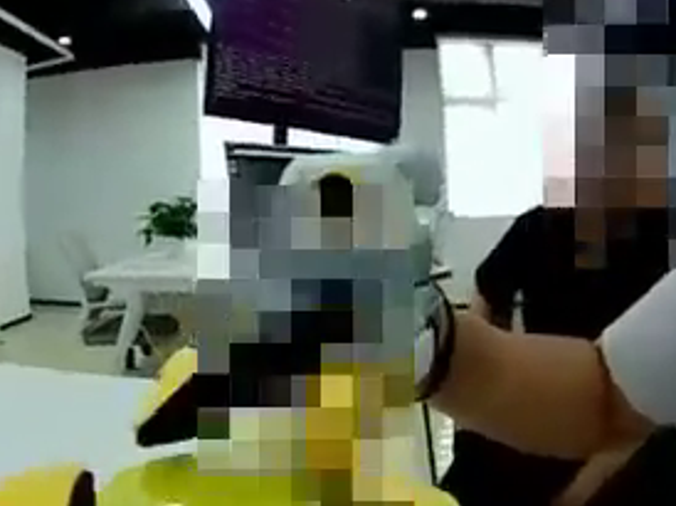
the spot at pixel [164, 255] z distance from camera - 2.82 m
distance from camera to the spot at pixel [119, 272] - 2.19 m
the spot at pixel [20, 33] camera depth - 3.70 m
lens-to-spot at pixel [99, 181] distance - 4.67 m
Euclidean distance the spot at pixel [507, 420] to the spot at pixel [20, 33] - 4.88 m
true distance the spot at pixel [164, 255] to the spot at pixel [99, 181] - 2.39 m
